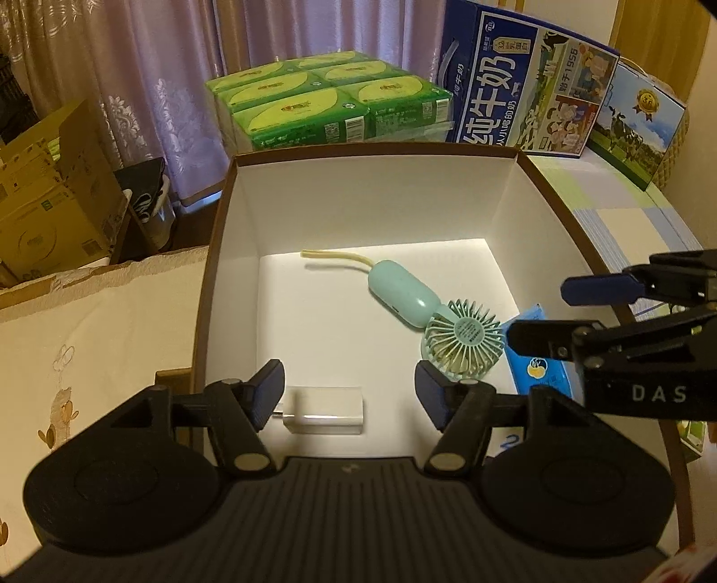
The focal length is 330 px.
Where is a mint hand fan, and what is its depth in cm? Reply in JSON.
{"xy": [430, 314], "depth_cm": 25.6}
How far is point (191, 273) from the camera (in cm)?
66.0
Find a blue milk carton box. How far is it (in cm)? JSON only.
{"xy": [529, 85], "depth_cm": 35.3}
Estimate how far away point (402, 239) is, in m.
0.327
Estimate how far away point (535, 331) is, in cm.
14.0
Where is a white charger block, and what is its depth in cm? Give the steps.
Pixel: (325, 410)
Edge pixels: (282, 410), (364, 410)
Apparent size = 364 − 282 = 82 px
True size ≈ 5.1 cm
Distance = focal length × true size ÷ apparent size = 330 × 5.1 ÷ 82 = 20.5 cm
